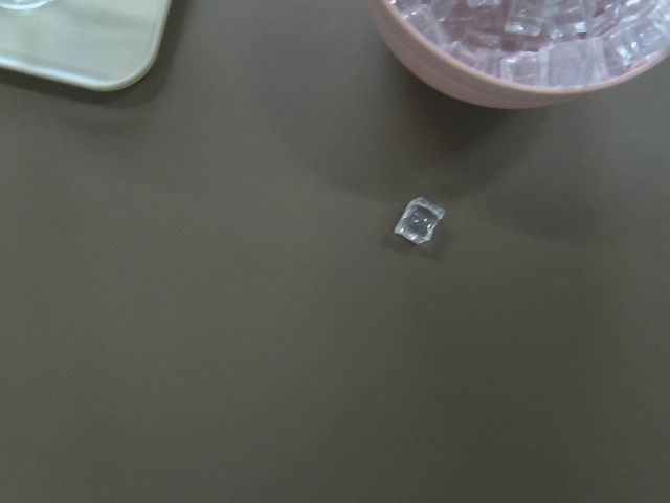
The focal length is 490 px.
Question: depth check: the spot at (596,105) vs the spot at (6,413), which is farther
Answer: the spot at (596,105)

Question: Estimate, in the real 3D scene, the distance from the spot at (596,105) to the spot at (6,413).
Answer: 43.6 cm

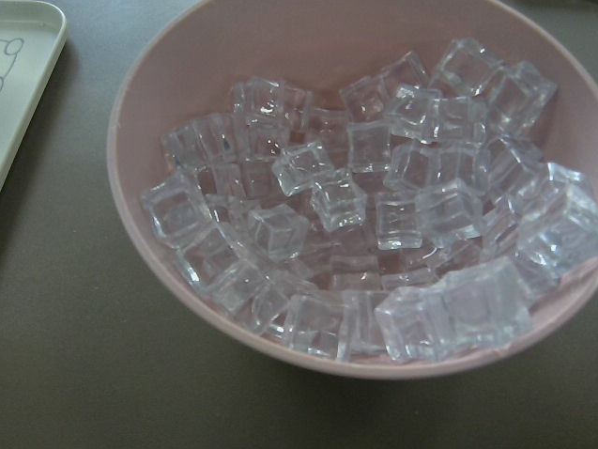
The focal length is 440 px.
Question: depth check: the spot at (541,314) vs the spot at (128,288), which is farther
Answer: the spot at (128,288)

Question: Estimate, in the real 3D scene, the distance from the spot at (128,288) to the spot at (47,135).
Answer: 12.7 cm

